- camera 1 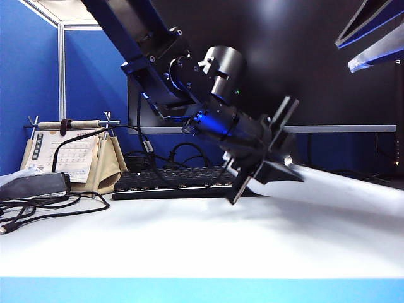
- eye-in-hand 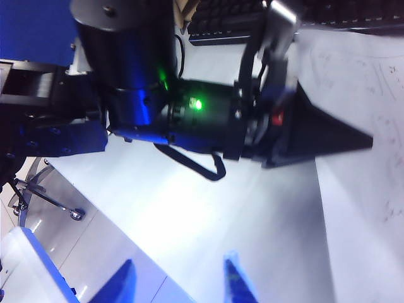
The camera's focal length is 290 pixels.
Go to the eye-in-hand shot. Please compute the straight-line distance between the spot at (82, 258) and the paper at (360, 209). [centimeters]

157.5 cm

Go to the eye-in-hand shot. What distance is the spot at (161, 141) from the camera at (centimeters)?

22.5 cm

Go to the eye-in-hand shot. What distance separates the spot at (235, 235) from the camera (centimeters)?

30.7 cm

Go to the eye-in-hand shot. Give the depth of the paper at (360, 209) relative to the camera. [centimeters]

25.9 cm

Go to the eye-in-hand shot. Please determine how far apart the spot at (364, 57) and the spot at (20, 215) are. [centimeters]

209.8 cm

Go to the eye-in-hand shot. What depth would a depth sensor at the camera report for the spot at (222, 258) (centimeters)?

30.4 cm

